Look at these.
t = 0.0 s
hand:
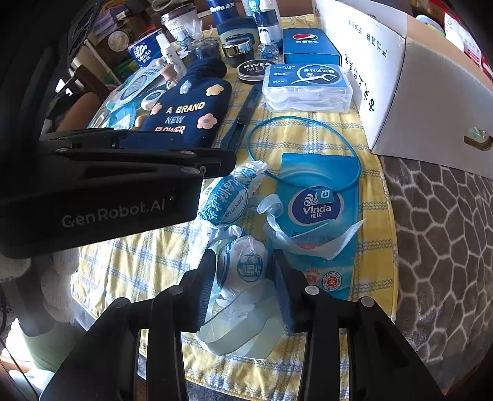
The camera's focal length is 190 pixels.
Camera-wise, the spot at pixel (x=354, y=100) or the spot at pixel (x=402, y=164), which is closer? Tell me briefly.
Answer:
The spot at pixel (x=402, y=164) is closer to the camera.
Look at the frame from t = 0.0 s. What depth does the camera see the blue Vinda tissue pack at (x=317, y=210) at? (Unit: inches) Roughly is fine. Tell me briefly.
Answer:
Somewhere near 5 inches.
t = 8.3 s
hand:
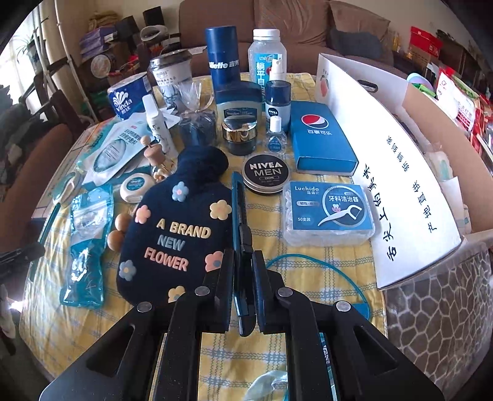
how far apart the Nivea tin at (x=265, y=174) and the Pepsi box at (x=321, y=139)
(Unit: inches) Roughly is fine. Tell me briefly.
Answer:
approx 4 inches
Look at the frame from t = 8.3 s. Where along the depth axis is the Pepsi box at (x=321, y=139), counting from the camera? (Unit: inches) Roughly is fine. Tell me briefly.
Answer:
About 9 inches.
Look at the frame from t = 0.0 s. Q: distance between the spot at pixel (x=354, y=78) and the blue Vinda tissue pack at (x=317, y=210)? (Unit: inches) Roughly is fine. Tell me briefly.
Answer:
Approximately 6 inches.
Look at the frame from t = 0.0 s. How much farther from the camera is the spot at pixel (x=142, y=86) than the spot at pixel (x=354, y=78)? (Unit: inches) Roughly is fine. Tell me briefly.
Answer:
About 4 inches.
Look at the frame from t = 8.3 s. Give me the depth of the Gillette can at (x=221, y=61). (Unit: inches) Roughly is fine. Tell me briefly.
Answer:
Roughly 9 inches from the viewpoint.
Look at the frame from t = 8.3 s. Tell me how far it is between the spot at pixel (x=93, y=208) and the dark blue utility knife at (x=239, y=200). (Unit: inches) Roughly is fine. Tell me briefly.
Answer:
~8 inches
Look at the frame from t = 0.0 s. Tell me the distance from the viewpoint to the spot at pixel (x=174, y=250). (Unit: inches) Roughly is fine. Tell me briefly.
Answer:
It's roughly 6 inches from the lens.
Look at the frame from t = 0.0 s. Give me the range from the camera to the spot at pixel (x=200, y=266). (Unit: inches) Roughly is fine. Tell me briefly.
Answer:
That's 4 inches.
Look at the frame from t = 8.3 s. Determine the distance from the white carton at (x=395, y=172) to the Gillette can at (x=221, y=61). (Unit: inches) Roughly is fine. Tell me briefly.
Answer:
About 11 inches, straight-line.
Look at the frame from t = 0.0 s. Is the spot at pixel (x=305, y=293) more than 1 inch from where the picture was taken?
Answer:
Yes.
